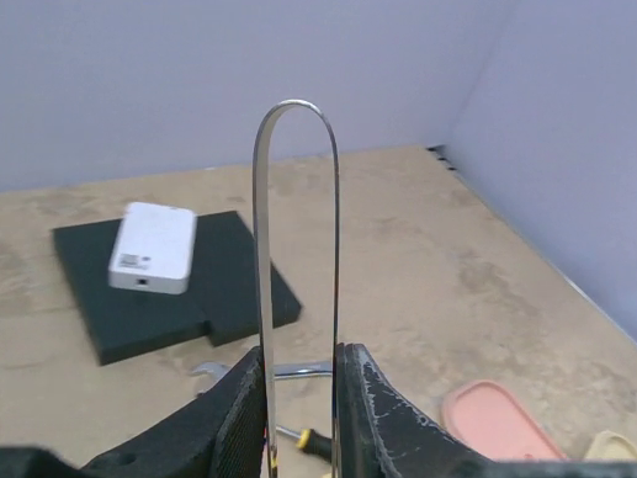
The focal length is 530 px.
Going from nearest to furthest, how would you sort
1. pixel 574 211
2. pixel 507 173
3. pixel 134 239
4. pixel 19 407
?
pixel 19 407 < pixel 134 239 < pixel 574 211 < pixel 507 173

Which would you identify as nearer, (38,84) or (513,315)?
(38,84)

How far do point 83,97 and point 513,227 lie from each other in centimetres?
67.8

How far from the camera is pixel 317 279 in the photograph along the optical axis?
62.3cm

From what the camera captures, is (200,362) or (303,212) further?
(303,212)

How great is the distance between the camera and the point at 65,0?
50.8 cm

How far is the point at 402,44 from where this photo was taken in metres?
0.770

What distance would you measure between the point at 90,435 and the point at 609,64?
77.3 cm

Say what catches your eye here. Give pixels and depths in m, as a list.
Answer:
- pink lid (498,419): 0.530 m

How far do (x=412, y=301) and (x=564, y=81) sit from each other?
42.7 cm

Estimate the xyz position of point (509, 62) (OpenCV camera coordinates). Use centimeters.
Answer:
(31.0, -28.6, 85.8)

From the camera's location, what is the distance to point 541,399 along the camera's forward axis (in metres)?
0.576

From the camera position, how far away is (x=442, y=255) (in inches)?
28.58

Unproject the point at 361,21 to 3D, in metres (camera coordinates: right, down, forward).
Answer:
(0.057, -0.284, 0.705)

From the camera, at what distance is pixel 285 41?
0.663m

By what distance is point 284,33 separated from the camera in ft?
2.148

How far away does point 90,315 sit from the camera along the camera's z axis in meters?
0.472

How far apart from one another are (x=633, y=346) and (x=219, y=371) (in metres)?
0.560
